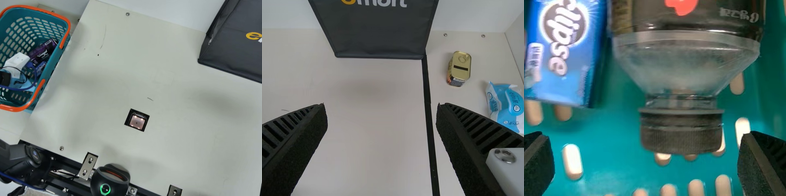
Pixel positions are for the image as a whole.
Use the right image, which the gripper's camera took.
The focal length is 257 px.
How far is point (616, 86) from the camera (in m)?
0.16
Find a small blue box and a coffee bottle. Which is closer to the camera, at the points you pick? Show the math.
Small blue box: pixel (562, 28), depth ≈ 12.8 cm
Coffee bottle: pixel (687, 61), depth ≈ 9.6 cm
Comparison: 9.6 < 12.8
Closer to the camera: coffee bottle
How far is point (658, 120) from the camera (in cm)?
10.9
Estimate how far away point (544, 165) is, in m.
0.11
